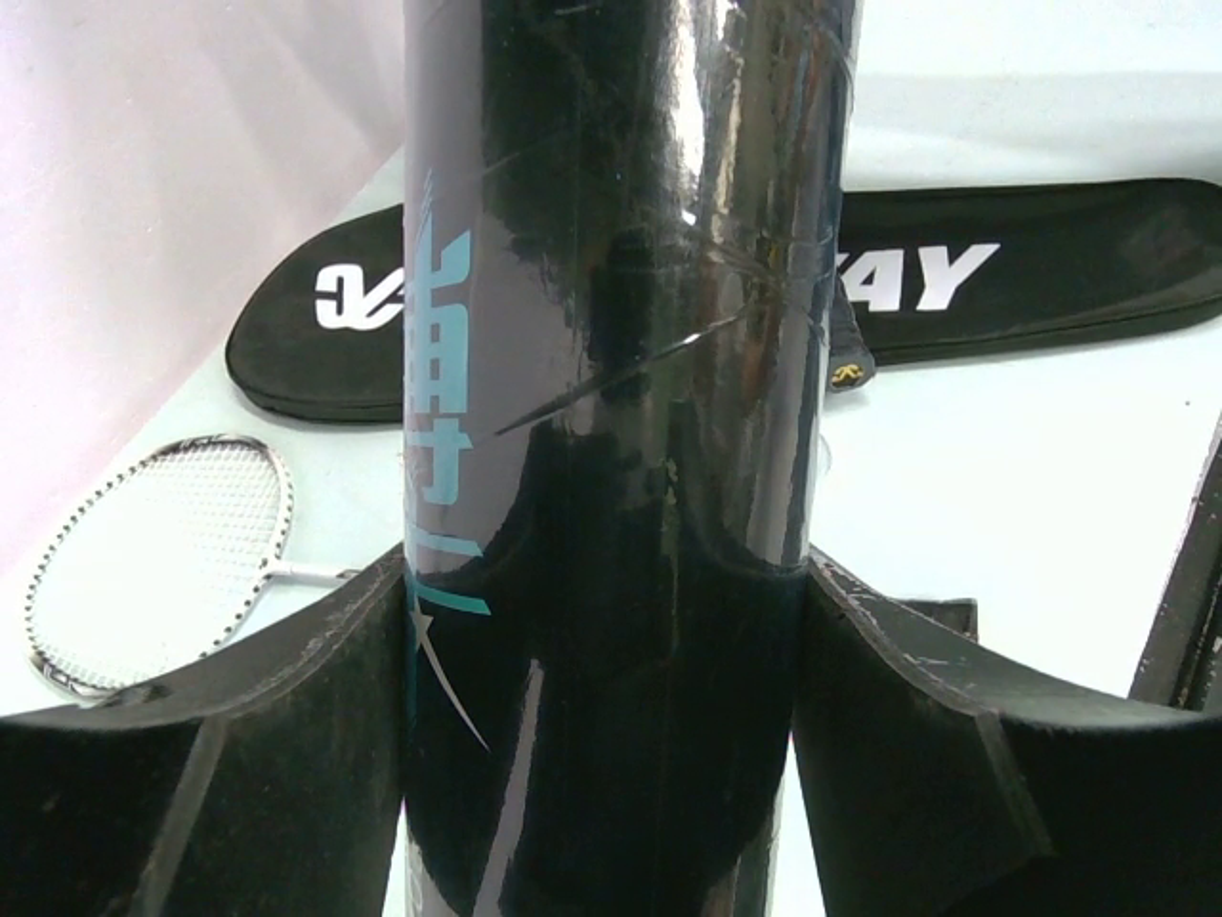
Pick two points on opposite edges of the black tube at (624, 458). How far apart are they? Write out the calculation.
Actual size ≈ 5.9 cm
Opposite edges: (407, 458), (812, 458)
Apparent size = 812 - 407 = 405 px
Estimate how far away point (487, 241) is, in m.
0.095
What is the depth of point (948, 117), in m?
0.506
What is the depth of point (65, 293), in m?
0.564
